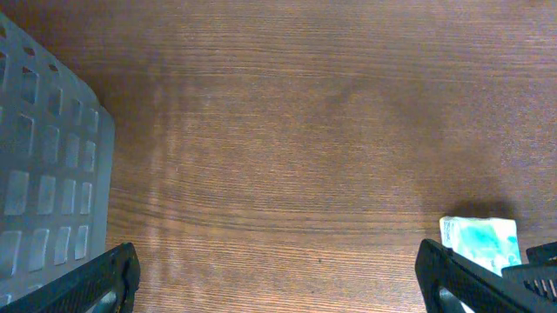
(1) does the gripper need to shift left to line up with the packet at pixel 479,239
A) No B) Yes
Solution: A
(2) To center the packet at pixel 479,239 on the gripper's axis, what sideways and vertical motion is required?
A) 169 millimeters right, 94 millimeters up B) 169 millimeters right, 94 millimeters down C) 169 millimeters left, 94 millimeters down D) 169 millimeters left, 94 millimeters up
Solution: B
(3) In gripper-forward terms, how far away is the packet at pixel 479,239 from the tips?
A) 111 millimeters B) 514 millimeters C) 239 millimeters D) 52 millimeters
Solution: A
